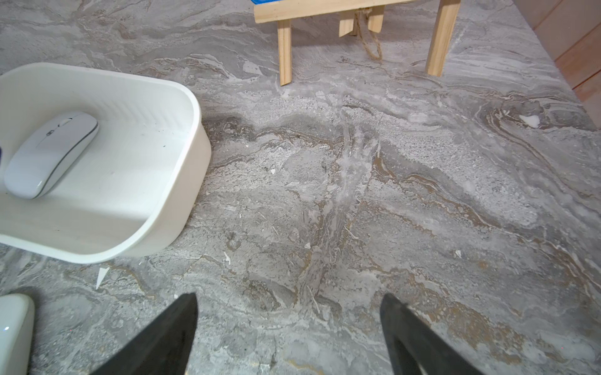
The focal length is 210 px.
In my own camera frame, to point at the white mouse seen at (49, 152) I have to go up.
The distance from the camera to the white mouse seen at (49, 152) is 23.6 cm.
In this image, the white mouse seen at (49, 152) sits on the gripper's left.
